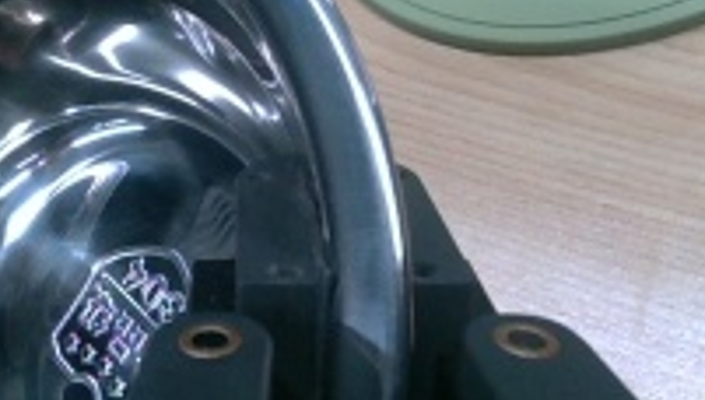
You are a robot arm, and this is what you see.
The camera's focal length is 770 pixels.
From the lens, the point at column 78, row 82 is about 0.160 m away.
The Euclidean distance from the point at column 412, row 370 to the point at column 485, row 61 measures 0.143 m.
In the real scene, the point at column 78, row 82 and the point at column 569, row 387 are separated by 0.128 m, point to point.
